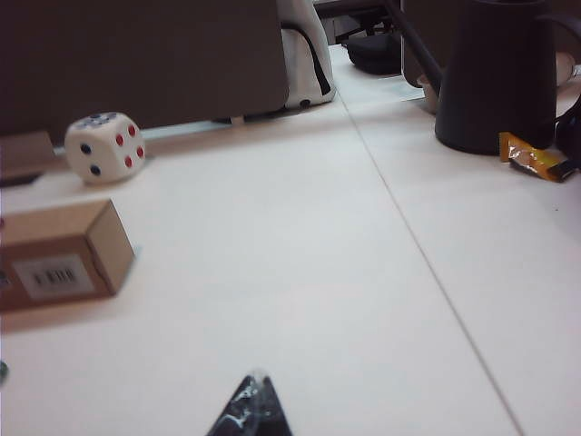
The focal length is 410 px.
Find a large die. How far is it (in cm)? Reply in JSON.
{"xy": [104, 146], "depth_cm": 57.6}
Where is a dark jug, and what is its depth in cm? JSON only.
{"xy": [504, 76], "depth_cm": 46.8}
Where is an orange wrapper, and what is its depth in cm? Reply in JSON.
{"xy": [536, 157], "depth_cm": 45.5}
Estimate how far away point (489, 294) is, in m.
0.310
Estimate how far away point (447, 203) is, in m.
0.430
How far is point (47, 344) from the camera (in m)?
0.336
